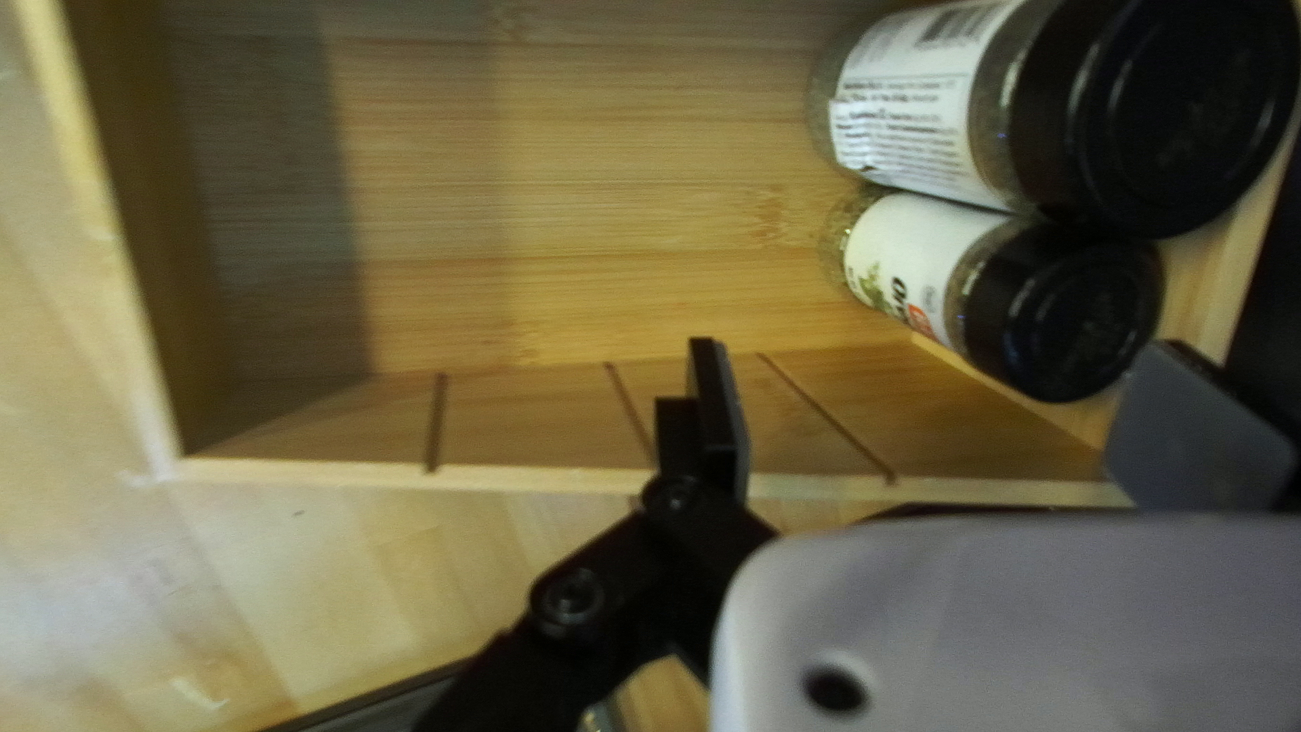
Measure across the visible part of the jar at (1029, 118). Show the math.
Physical span ~ 12.5 cm
Edge pixels: (808, 118), (1288, 118)
Span in pixels = 1288 - 808 = 480 px
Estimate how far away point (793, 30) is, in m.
0.24
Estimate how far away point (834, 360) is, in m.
0.27
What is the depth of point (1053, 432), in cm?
21.8
